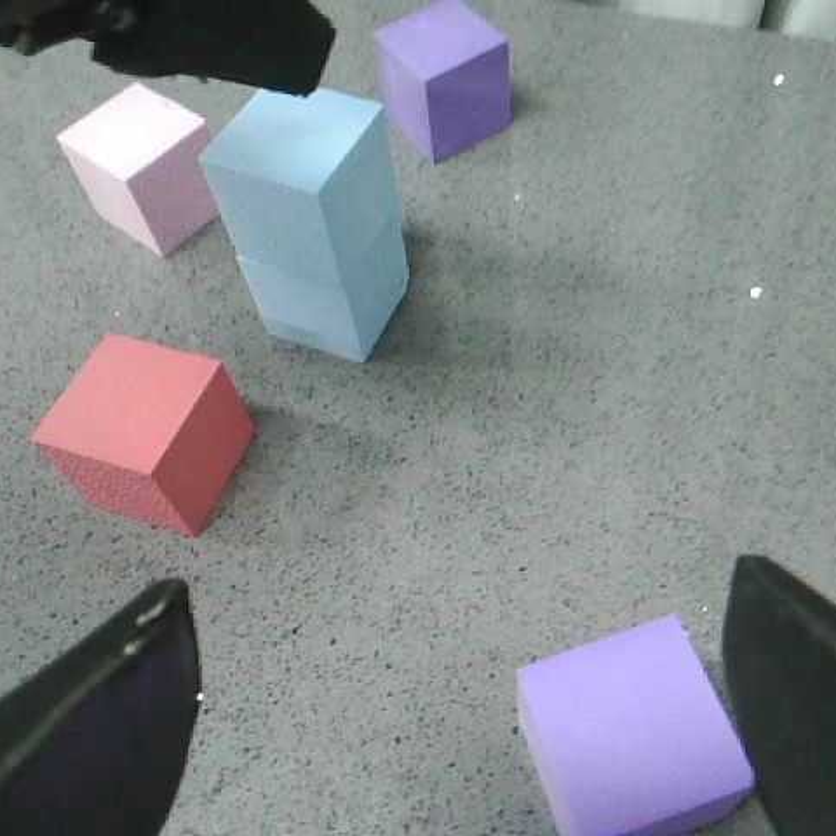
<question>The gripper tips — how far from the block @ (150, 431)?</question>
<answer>Distance is 285 millimeters.</answer>
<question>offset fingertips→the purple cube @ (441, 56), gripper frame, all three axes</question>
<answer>Shift 13 millimeters left, 81 millimeters up and 441 millimeters forward.</answer>
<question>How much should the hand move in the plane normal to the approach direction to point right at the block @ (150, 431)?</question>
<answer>To center the block @ (150, 431) on the tool axis, the gripper moves 134 millimeters left and 72 millimeters down.</answer>
